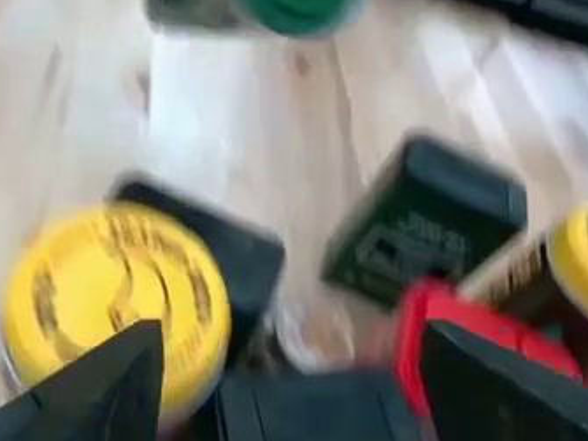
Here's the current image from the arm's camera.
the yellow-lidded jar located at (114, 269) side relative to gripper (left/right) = left
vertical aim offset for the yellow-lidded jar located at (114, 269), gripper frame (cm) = 0.8 up
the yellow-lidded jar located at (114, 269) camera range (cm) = 12.5
